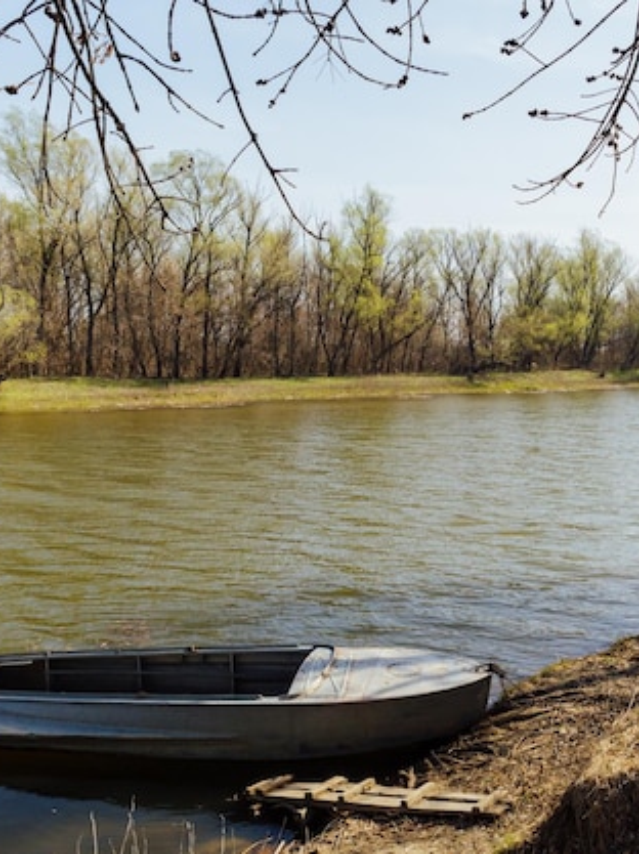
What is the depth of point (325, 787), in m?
7.24
